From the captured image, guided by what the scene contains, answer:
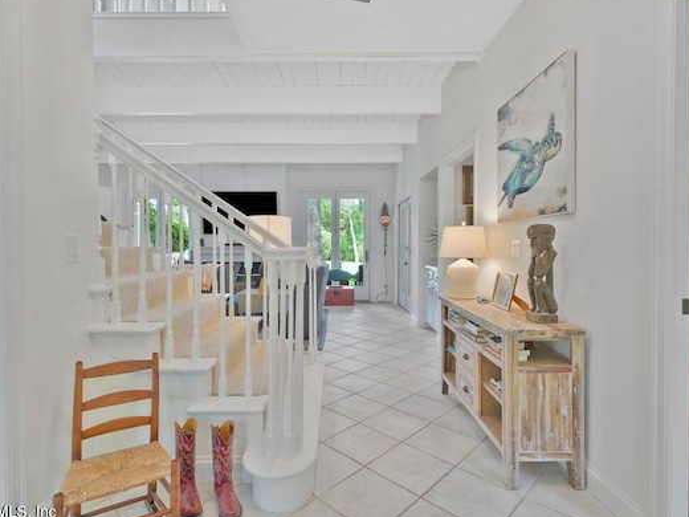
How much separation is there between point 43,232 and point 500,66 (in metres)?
3.03

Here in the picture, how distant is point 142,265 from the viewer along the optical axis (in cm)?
190

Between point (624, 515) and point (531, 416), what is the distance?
0.48 m

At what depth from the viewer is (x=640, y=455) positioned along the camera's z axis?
1.55m

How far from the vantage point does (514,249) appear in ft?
8.37

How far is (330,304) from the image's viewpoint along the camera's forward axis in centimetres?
724

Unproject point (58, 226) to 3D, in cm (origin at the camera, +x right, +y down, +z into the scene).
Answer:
(-131, -15, 164)

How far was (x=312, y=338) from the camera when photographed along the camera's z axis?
121 inches

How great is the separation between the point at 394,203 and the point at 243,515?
6524mm

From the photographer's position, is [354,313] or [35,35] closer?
[35,35]

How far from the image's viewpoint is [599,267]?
70.7 inches

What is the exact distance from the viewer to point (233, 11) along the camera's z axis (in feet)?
7.71

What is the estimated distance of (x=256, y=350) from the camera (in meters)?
2.59

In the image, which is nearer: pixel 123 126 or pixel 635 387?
pixel 635 387

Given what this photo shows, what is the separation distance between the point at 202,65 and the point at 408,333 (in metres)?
4.00

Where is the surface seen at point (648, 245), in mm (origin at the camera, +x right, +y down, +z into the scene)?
(1230, -52, 1508)

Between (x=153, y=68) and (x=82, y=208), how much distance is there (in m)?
2.49

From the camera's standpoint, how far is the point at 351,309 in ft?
22.8

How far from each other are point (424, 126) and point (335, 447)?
4.32 m

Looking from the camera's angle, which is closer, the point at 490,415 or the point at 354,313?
the point at 490,415

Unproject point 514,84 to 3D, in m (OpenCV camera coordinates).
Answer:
(1.16, -1.19, 2.51)

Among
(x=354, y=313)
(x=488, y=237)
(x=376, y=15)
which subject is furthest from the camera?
(x=354, y=313)

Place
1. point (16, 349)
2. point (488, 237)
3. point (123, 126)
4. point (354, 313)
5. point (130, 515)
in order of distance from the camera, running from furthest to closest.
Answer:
point (354, 313) > point (123, 126) > point (488, 237) > point (130, 515) > point (16, 349)
